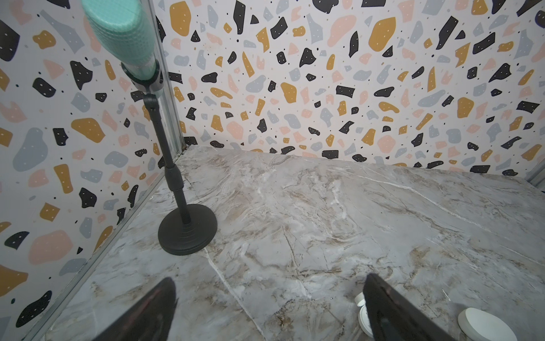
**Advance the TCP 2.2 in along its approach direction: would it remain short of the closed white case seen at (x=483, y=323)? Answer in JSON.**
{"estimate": true}

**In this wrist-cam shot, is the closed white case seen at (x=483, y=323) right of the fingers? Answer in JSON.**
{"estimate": true}

